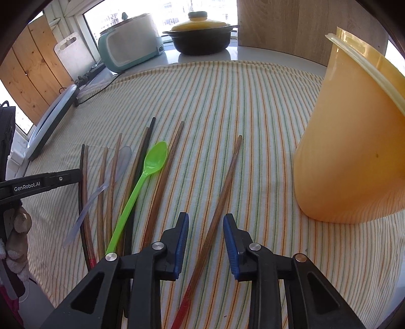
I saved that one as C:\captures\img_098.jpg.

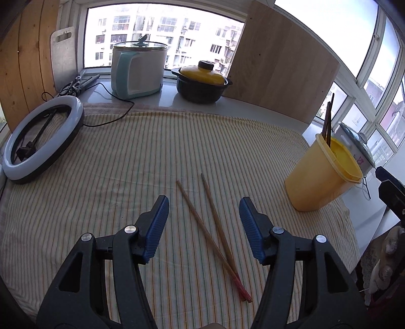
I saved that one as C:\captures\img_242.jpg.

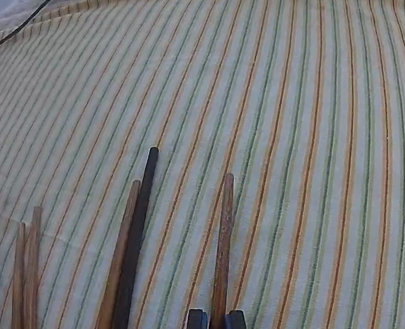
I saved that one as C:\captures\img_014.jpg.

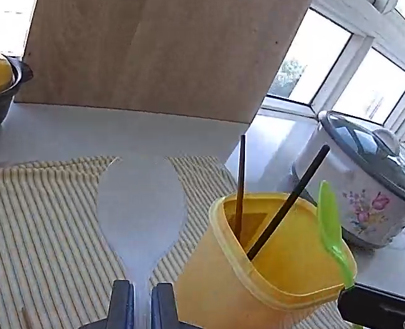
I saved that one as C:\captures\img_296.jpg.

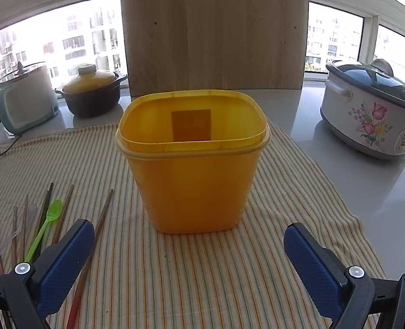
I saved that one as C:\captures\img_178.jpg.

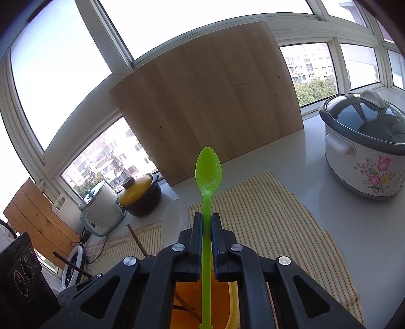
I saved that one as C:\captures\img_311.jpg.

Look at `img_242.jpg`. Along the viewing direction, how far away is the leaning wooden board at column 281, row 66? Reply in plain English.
Estimated at 47.5 cm.

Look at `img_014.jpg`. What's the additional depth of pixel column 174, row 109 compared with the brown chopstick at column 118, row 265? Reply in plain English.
Around 4.2 cm, I think.

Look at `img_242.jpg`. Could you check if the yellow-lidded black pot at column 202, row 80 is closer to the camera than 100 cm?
Yep.

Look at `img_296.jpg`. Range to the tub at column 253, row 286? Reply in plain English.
Around 26.3 cm.

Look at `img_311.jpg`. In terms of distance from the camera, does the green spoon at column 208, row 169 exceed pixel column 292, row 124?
Nope.

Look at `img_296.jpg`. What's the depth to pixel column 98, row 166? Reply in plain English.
It's roughly 50.2 cm from the lens.

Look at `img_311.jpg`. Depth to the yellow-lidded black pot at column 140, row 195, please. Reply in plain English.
Its depth is about 46.3 cm.

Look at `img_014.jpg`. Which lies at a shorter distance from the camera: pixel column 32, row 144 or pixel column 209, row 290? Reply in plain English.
Pixel column 209, row 290 is closest.

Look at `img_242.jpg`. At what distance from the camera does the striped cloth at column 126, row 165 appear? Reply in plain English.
24.2 cm, roughly.

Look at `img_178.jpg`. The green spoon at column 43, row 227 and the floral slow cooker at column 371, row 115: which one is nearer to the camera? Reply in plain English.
The green spoon is closer.

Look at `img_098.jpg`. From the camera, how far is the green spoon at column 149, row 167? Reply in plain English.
Estimated at 15.9 cm.

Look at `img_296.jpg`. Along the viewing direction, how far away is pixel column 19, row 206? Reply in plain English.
That's 38.6 cm.

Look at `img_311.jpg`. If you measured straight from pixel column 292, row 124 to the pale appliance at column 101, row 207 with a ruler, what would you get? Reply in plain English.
Estimated: 76.0 cm.

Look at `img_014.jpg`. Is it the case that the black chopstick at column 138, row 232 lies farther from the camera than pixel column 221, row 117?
Nope.

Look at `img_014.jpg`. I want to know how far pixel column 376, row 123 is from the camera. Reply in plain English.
I'd estimate 15.7 cm.

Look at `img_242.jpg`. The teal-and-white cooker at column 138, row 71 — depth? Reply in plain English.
Somewhere near 32.4 cm.

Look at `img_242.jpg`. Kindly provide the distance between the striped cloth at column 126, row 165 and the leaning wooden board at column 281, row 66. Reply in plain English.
About 62.0 cm.

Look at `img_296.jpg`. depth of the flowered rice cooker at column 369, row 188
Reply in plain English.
Roughly 60.4 cm.

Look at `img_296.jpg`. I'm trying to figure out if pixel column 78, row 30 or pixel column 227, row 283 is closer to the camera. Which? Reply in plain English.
Pixel column 227, row 283 sits closer.

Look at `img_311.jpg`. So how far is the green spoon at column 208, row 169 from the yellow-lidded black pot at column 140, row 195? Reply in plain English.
Straight line: 39.3 cm.

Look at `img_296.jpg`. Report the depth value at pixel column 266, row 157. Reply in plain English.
About 80.7 cm from the camera.

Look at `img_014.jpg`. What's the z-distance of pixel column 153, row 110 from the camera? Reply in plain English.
The camera is 18.4 cm from pixel column 153, row 110.

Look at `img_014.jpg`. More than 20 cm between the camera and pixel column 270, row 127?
Nope.

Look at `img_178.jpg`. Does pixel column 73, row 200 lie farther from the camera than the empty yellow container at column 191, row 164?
Yep.

